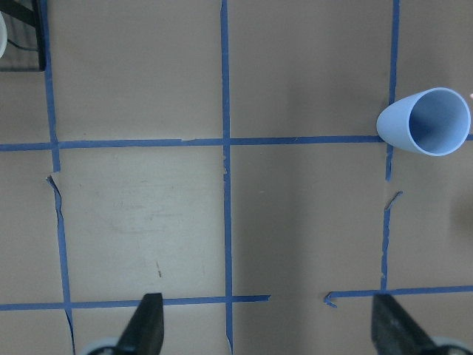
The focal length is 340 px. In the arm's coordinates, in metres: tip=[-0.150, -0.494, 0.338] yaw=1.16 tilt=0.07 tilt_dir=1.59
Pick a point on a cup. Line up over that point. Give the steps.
Cup: at (427, 122)
Spot straight below the gripper: (234, 198)
Offset right in the image: about 0.267 m
Offset up in the image: about 0.104 m
Image right, in the arm's axes = (cos(yaw), sin(yaw)) = (cos(1.16), sin(1.16)) = (0.399, 0.917)
Image up, in the arm's axes = (-sin(yaw), cos(yaw)) = (-0.917, 0.399)
Move = offset right * image right + offset up * image up = 0.267 * (0.399, 0.917) + 0.104 * (-0.917, 0.399) = (0.011, 0.286) m
New position = tip + move = (-0.150, -0.494) + (0.011, 0.286) = (-0.139, -0.208) m
Length of the move = sqrt(0.011^2 + 0.286^2) = 0.286 m
Lined up already (within 0.02 m)? 0.286 >= 0.02, so no
